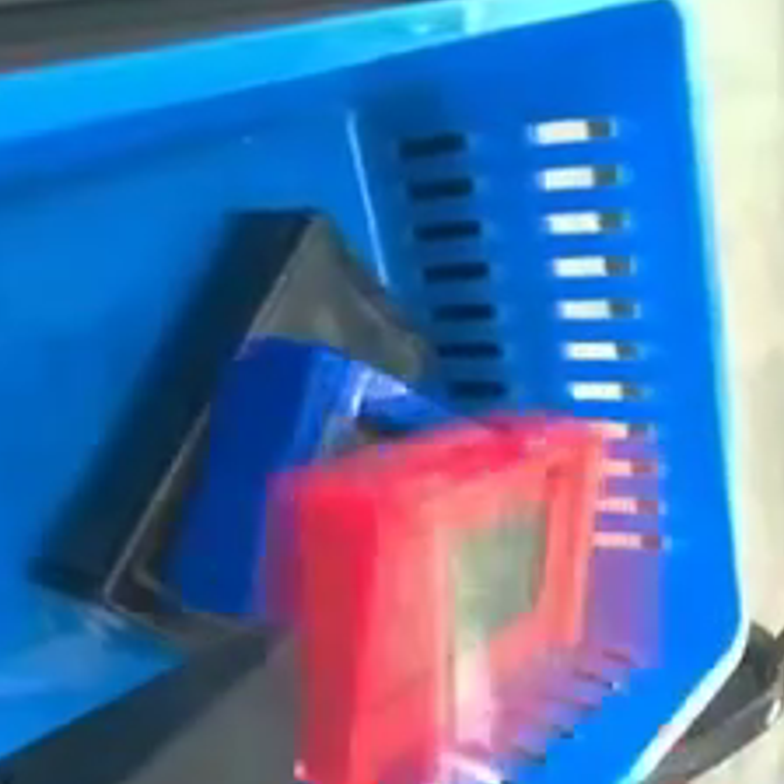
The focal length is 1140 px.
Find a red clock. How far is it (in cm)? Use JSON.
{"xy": [432, 533], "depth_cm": 14.7}
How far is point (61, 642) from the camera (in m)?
0.155
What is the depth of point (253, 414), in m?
0.157
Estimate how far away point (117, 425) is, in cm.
15.9
